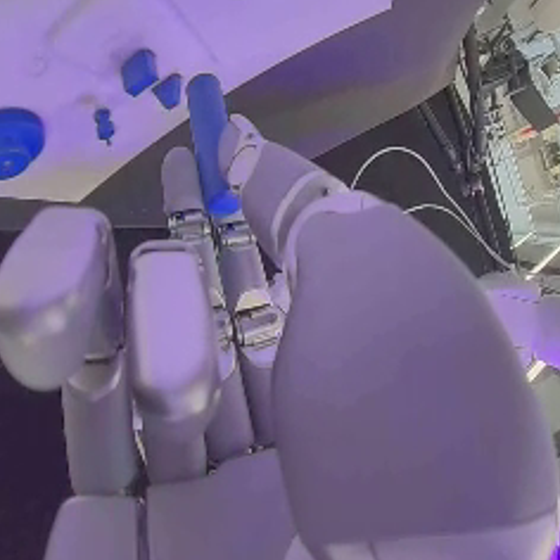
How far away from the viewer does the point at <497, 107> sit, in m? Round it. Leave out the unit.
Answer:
2.49
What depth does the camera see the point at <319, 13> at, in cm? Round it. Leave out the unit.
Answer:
22
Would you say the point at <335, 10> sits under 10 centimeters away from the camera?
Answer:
No.
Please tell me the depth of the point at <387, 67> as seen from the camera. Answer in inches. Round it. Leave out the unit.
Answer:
15
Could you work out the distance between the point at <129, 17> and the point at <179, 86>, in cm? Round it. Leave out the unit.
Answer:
7
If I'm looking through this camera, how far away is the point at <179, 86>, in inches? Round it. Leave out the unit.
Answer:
9
